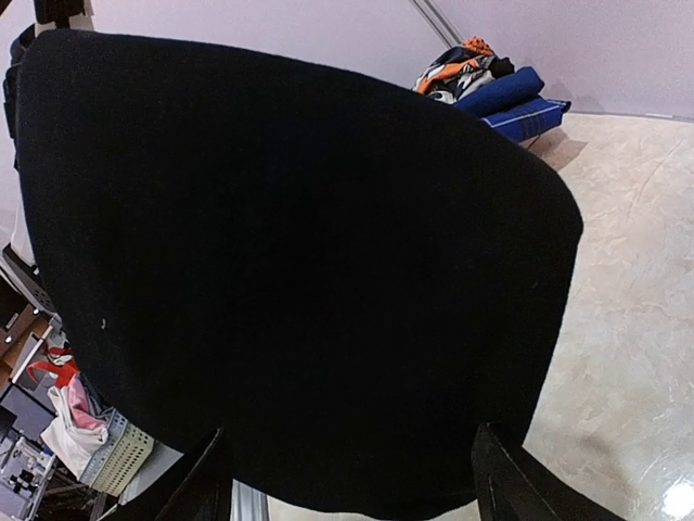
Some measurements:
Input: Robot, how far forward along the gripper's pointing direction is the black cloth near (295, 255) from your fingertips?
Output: 2.8 cm.
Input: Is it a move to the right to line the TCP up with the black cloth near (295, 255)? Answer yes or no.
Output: No.
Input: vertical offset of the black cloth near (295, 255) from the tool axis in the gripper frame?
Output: 4.6 cm up.
